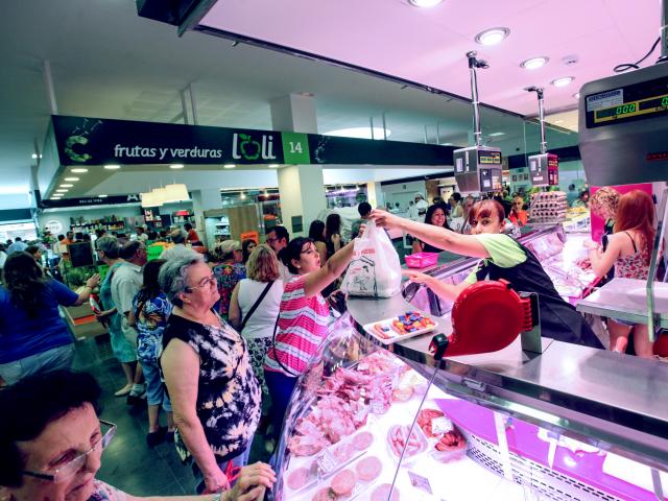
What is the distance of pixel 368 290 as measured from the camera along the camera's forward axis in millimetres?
2008

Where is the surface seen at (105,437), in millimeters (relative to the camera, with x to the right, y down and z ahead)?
(-690, 567, 1079)

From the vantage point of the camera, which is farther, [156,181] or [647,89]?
[156,181]

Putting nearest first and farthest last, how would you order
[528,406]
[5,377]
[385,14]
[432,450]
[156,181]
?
[528,406] < [432,450] < [385,14] < [5,377] < [156,181]

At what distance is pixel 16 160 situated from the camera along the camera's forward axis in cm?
1040

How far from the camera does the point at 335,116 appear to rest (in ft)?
28.0

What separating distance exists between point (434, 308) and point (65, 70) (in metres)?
5.56

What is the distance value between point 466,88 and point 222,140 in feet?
12.0

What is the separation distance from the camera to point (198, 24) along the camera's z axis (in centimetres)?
218

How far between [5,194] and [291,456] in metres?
26.6

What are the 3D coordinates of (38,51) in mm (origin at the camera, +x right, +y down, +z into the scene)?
(-3427, -2303, 4129)

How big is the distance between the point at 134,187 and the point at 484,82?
13.0 metres

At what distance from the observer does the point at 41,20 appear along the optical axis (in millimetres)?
3504

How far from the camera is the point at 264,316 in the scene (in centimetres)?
301

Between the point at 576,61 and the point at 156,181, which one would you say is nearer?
the point at 576,61

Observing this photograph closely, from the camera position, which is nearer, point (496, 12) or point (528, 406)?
point (528, 406)

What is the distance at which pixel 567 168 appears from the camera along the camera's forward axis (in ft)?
56.5

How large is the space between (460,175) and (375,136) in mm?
7236

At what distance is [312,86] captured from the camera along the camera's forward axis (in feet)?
20.5

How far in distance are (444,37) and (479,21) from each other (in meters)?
0.29

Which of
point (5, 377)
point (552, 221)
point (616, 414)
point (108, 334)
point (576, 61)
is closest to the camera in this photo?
point (616, 414)

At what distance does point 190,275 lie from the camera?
1.91 meters

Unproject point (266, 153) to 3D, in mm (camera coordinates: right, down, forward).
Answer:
(-1171, -1680, 6203)
